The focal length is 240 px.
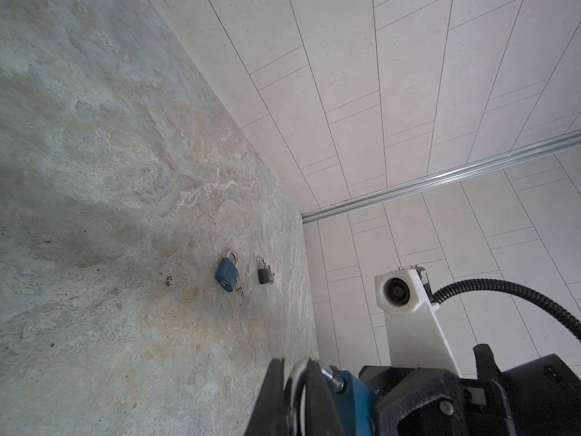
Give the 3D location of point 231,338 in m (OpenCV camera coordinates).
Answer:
(-0.088, 0.168, 0.352)

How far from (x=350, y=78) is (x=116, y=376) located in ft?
2.01

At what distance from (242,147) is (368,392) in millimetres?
527

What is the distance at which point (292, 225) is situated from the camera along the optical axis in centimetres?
79.1

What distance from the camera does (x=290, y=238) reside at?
2.411 ft

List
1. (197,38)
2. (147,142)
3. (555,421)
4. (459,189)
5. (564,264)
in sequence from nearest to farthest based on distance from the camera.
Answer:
(555,421) → (147,142) → (197,38) → (564,264) → (459,189)

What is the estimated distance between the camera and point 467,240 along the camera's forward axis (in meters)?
0.76

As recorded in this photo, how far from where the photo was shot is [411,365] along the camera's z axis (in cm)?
19.4

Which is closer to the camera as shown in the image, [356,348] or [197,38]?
[197,38]

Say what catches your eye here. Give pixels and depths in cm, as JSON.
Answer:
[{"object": "small key", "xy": [240, 290], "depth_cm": 40.5}, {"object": "silver shackle", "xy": [299, 368], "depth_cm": 8.5}, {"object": "black padlock", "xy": [263, 273], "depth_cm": 48.5}]

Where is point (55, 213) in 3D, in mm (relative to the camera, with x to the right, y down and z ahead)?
(-186, -3, 190)

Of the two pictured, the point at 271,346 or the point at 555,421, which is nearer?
the point at 555,421

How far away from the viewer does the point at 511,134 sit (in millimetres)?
734

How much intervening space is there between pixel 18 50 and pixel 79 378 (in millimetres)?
247

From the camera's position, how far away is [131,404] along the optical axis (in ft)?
0.66

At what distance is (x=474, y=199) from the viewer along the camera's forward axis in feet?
2.63

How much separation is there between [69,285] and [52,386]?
0.07m

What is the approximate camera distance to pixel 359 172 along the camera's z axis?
0.82 m
